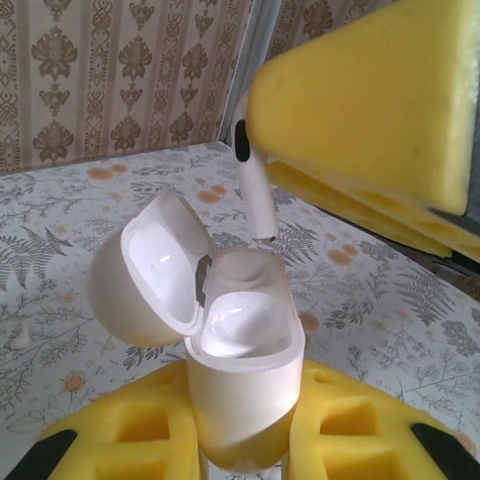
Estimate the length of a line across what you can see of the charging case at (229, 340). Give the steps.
True size ≈ 4.4 cm
Edges: (133, 219), (291, 417)
Size in pixels = √((291 − 133)² + (417 − 219)²) = 253 px
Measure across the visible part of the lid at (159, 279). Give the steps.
True size ≈ 2.1 cm
Edges: (119, 235), (201, 326)
Size in pixels = √((201 − 119)² + (326 − 235)²) = 122 px
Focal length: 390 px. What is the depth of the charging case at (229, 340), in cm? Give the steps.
Distance = focal length × true size / size in pixels = 390 × 4.4 / 253 = 6.8 cm
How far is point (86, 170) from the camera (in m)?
0.634
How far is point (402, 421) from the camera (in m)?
0.062
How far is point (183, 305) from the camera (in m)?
0.068
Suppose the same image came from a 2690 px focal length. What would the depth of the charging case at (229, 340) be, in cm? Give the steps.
Distance = focal length × true size / size in pixels = 2690 × 4.4 / 253 = 46.8 cm
